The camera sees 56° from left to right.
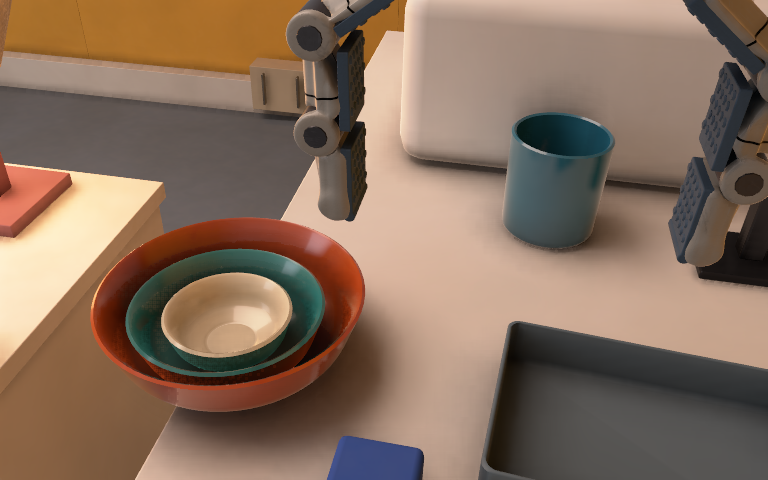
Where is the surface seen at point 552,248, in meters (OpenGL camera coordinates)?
(0.148, -0.007, -0.627)

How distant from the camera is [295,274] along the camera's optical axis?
0.516 metres

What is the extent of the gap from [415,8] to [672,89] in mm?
244

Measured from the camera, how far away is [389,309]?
21.83 inches

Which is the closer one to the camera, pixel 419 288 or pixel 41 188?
pixel 419 288

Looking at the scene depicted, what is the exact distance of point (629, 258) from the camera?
24.30 inches

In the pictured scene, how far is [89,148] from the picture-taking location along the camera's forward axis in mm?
2530

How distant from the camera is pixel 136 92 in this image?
9.346 ft

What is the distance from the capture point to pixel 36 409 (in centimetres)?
93.2

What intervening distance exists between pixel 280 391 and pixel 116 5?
266.5 centimetres

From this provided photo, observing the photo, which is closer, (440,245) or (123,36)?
(440,245)

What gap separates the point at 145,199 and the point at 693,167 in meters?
1.034

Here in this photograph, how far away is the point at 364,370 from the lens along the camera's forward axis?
500 mm

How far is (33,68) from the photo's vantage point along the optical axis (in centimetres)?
287.5

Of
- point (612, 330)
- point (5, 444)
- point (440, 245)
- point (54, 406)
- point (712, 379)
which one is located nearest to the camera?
point (712, 379)

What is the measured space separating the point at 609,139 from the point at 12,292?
780 mm

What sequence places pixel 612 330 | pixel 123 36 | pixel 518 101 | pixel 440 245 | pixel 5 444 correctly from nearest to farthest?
pixel 612 330 < pixel 440 245 < pixel 518 101 < pixel 5 444 < pixel 123 36

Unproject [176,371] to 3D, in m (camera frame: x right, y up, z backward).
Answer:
(-0.124, -0.078, -0.426)

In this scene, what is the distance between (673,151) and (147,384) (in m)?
0.516

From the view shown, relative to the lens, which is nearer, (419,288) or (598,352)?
(598,352)

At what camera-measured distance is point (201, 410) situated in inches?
17.20

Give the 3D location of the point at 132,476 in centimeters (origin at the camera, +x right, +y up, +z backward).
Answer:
(-43.4, -40.9, -123.5)

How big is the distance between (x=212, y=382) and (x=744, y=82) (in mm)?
334
